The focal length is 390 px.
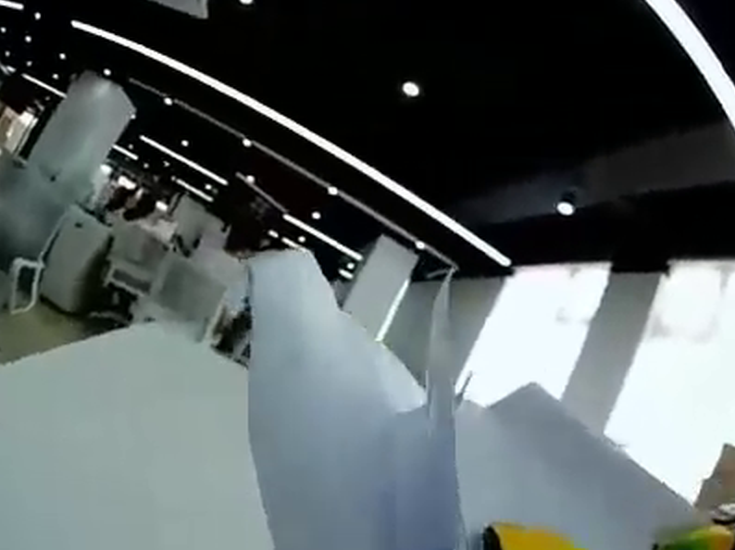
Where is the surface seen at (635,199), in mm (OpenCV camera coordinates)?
(2049, -696, 2517)

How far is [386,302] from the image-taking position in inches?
242.19

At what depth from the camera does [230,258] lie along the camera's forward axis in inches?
91.36

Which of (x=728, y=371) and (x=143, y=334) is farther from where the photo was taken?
(x=728, y=371)

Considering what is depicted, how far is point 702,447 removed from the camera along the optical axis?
62.49 inches

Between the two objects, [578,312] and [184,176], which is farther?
[184,176]

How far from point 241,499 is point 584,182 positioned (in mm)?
3214

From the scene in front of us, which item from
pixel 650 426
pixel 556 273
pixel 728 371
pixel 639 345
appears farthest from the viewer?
pixel 556 273

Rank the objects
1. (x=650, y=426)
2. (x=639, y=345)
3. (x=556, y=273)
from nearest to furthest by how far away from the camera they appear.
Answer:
(x=650, y=426), (x=639, y=345), (x=556, y=273)

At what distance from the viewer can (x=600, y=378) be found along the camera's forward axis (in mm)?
2694

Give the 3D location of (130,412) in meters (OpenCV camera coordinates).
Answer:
(-0.284, 0.136, 0.370)

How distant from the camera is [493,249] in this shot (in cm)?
457.2

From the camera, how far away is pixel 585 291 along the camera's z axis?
341.5 cm

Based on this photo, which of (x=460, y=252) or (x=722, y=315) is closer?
(x=722, y=315)

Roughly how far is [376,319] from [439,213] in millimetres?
2319

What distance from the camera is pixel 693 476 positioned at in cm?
152.9

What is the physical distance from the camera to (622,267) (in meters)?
3.110

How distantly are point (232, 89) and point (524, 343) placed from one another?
422.5 cm

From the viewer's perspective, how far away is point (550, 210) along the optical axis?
11.155ft

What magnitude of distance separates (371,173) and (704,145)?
10.540 ft

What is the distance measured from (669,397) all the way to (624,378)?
18.03 inches

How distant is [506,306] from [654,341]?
86.11 inches

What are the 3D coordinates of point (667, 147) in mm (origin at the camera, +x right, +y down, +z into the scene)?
(1830, -938, 1876)
